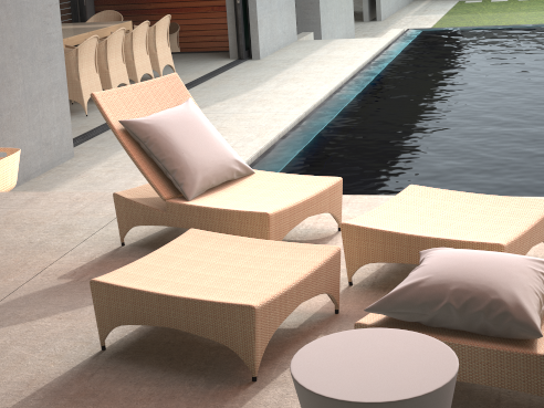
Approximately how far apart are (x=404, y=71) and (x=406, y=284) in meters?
9.47

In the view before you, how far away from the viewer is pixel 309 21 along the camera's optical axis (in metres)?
18.3

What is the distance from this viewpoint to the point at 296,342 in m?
3.97

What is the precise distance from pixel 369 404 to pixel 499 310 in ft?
2.43

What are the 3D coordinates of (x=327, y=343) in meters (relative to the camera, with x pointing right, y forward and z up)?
(0.17, 2.99, -0.41)

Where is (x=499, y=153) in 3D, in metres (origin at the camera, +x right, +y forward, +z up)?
(1.86, 7.98, 0.42)

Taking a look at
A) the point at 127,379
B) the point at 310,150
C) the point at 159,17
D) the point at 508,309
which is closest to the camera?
the point at 508,309

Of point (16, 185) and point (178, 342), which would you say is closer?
point (178, 342)

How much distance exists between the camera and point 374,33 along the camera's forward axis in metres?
22.1

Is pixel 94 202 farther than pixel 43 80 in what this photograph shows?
No

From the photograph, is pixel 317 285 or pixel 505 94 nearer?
pixel 317 285

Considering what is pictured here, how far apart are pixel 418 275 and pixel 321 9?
1542cm

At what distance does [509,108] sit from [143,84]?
5.25 meters

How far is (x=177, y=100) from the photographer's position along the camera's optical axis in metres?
5.57

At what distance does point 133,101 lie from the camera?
17.5 feet

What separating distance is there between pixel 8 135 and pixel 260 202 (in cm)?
355

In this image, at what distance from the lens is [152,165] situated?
5.14 metres

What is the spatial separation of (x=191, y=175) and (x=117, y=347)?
1270 millimetres

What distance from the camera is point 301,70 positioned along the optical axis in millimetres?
13136

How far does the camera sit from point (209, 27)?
63.1 feet

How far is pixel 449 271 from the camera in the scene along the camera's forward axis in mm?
3346

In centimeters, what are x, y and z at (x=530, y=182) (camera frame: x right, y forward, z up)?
(186, 706, 15)

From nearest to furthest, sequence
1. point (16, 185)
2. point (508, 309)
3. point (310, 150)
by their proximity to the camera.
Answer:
point (508, 309), point (16, 185), point (310, 150)
